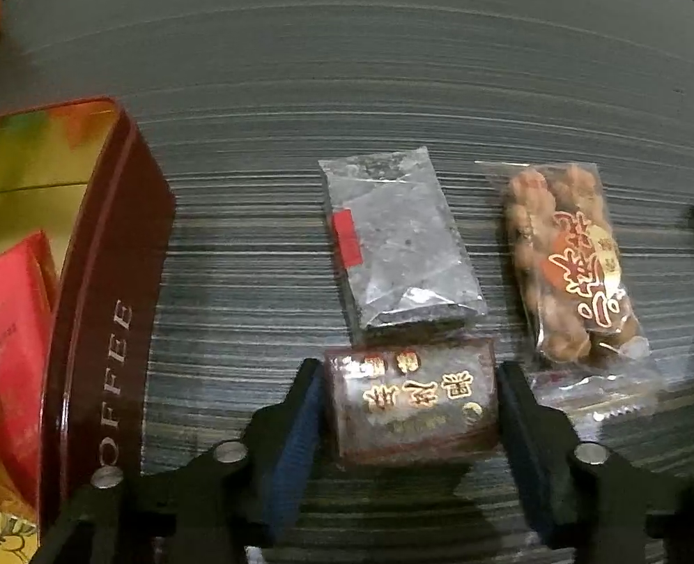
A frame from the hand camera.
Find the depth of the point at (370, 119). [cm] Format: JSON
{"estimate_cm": 17.5}
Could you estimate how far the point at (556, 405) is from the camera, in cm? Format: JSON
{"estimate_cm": 11.9}
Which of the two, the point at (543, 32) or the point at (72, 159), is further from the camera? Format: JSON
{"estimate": "point at (543, 32)"}
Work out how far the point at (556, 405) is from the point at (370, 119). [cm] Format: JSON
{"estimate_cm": 13.5}
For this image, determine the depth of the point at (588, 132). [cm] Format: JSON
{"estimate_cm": 17.2}
